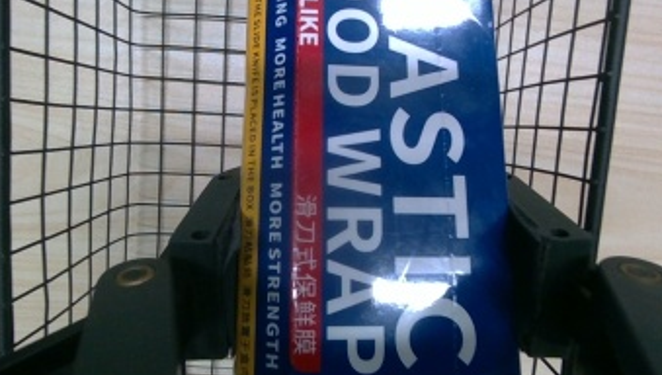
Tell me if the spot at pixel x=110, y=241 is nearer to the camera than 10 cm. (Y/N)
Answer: N
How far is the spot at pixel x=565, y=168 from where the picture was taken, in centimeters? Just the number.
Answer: 18.4
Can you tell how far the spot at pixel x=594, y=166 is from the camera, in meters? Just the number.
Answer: 0.104
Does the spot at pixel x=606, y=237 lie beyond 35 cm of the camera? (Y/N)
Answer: N
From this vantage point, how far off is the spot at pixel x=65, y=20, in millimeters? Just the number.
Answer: 166
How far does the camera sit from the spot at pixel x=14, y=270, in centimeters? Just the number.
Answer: 18.1
